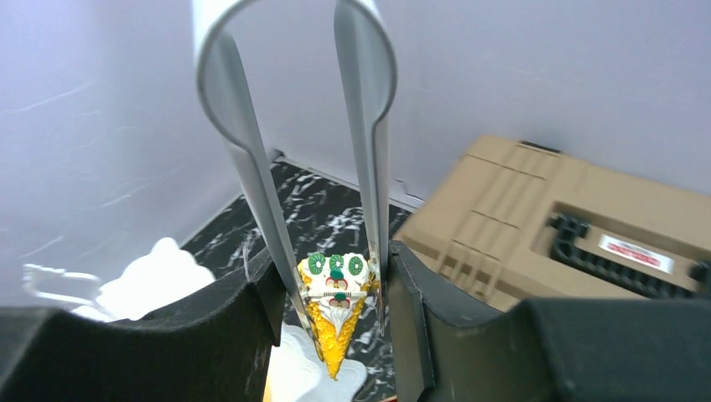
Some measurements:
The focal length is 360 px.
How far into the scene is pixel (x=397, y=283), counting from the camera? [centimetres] Roughly 11.3 cm.
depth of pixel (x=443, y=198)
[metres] Roughly 0.423 m.
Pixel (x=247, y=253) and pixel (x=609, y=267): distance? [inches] Roughly 22.4 in.
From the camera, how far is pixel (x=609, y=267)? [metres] Roughly 0.340 m.
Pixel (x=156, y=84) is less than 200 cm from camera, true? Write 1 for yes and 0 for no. 1
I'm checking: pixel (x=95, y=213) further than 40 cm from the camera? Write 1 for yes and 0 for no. 1
